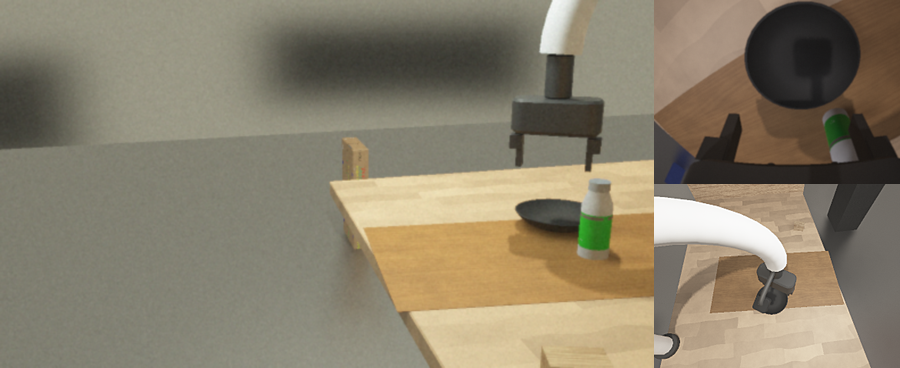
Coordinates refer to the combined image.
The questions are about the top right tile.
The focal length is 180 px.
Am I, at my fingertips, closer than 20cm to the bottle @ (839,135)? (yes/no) yes
